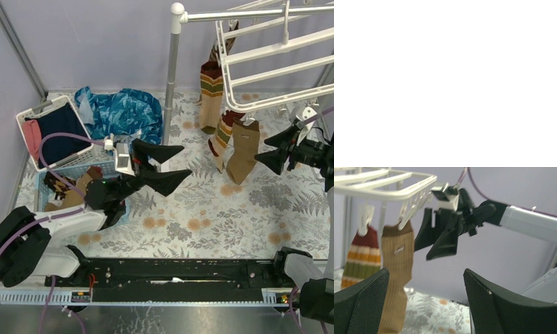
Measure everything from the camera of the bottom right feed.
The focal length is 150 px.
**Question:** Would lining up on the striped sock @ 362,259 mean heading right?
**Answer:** no

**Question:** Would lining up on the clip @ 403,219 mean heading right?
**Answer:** no

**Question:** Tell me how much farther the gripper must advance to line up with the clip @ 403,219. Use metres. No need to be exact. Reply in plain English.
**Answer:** Looking down the gripper's axis, the fingertips are behind the clip @ 403,219 by 0.16 metres.

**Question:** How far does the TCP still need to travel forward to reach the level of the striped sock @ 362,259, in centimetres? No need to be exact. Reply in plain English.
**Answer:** The remaining forward travel before the fingers are even with the striped sock @ 362,259 is 8 centimetres.

